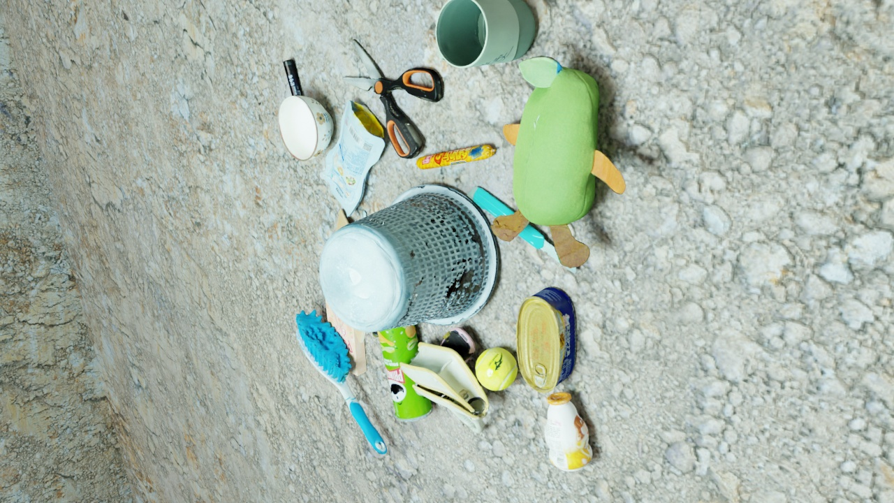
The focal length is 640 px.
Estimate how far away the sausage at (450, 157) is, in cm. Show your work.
Opposite edges: (415, 164), (496, 149)
Real span across the view ≈ 12.1 cm
Span in pixels = √((496 - 415)² + (164 - 149)²) = 82 px
Depth = focal length × real span / span in pixels = 640 × 12.1 / 82 = 94.4 cm
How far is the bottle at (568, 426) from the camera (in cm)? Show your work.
Opposite edges: (559, 392), (573, 470)
Real span across the view ≈ 11.6 cm
Span in pixels = √((573 - 559)² + (470 - 392)²) = 79 px
Depth = focal length × real span / span in pixels = 640 × 11.6 / 79 = 94.0 cm
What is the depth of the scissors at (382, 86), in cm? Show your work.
Opposite edges: (356, 50), (443, 83)
Real span across the view ≈ 14.6 cm
Span in pixels = √((443 - 356)² + (83 - 50)²) = 93 px
Depth = focal length × real span / span in pixels = 640 × 14.6 / 93 = 100.5 cm
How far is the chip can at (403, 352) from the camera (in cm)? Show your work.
Opposite edges: (395, 327), (416, 419)
Real span across the view ≈ 16.8 cm
Span in pixels = √((416 - 395)² + (419 - 327)²) = 94 px
Depth = focal length × real span / span in pixels = 640 × 16.8 / 94 = 114.4 cm
